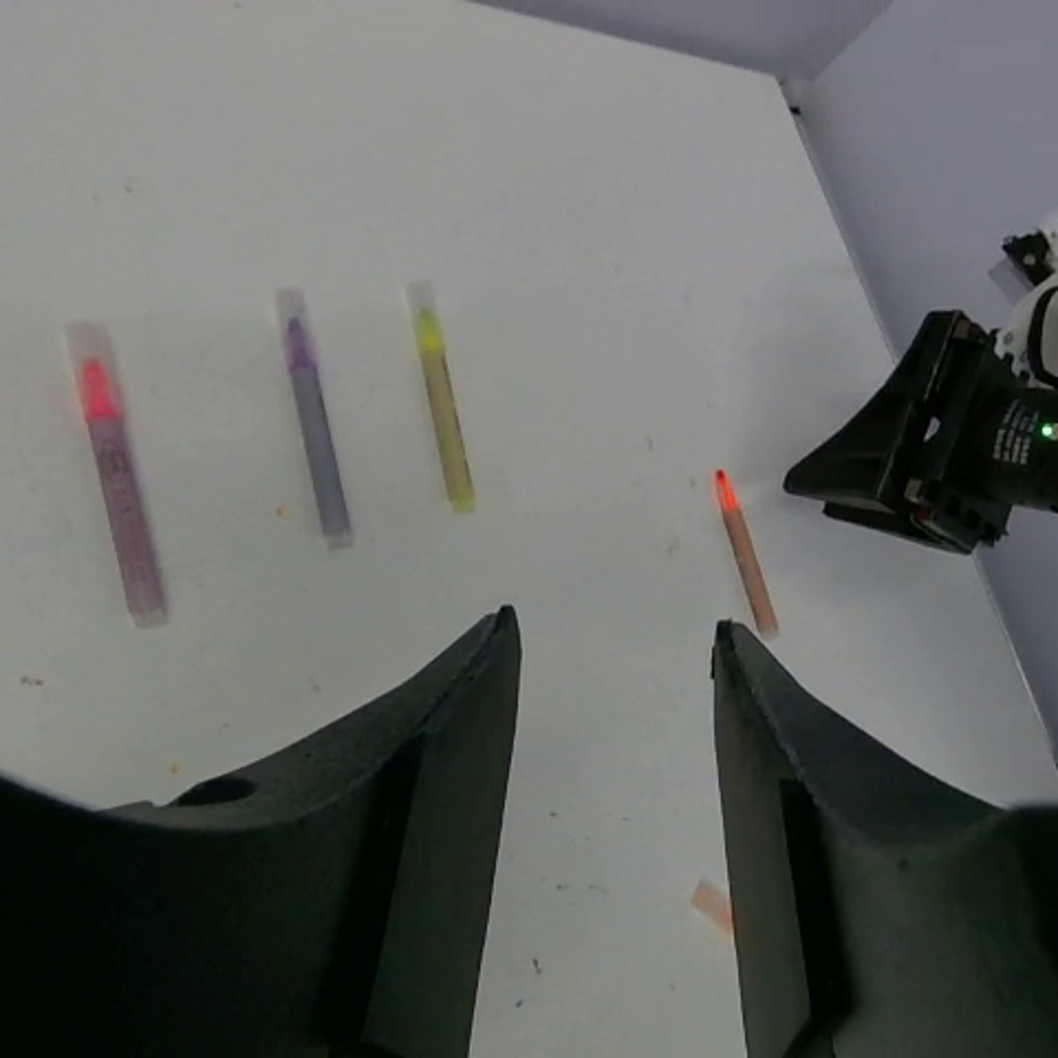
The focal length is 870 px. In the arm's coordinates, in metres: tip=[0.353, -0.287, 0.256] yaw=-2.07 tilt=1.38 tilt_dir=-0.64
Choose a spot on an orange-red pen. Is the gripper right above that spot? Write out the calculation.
Orange-red pen: at (746, 552)
Where the gripper would land: (245, 797)
Gap right in the image ~ 0.248 m
Gap up in the image ~ 0.169 m
Image right, in the arm's axes = (cos(yaw), sin(yaw)) = (cos(-2.07), sin(-2.07)) = (-0.479, -0.878)
Image up, in the arm's axes = (-sin(yaw), cos(yaw)) = (0.878, -0.479)
Move = gap right * image right + gap up * image up = 0.248 * (-0.479, -0.878) + 0.169 * (0.878, -0.479) = (0.030, -0.299) m
New position = tip + move = (0.353, -0.287) + (0.030, -0.299) = (0.383, -0.586) m
Length of the move = sqrt(0.030**2 + (-0.299)**2) = 0.301 m
Lined up (within 0.02 m)? 0.301 >= 0.02, so no
